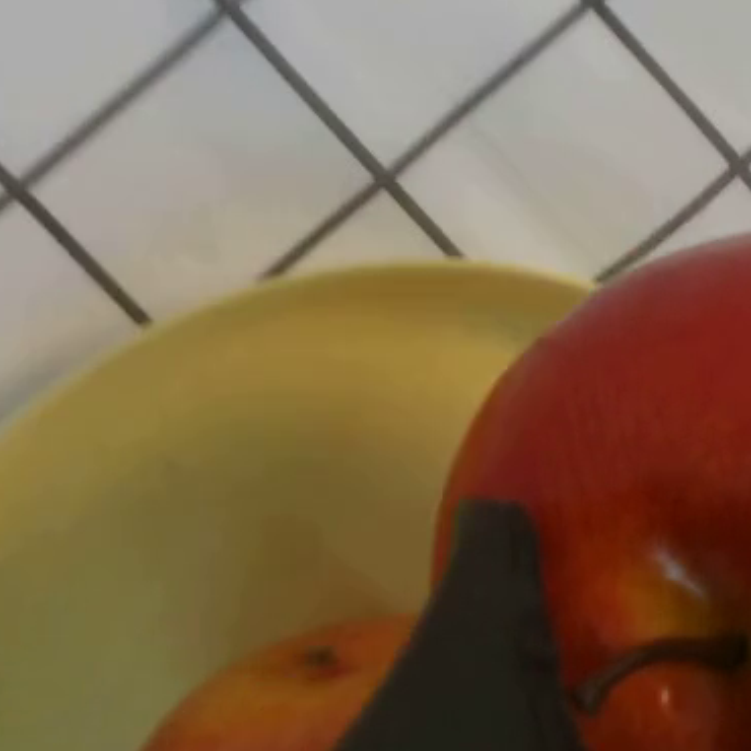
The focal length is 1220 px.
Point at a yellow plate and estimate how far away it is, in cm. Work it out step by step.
Location: (226, 492)
Edge pixels: (94, 370), (267, 640)
Span in pixels = √((267 − 94)² + (640 − 370)²) = 321 px
Actual span ≈ 5.6 cm
Depth = focal length × actual span ÷ span in pixels = 1220 × 5.6 ÷ 321 = 21.3 cm
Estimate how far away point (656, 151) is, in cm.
20.7
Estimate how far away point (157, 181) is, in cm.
20.6
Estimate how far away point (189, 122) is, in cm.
20.5
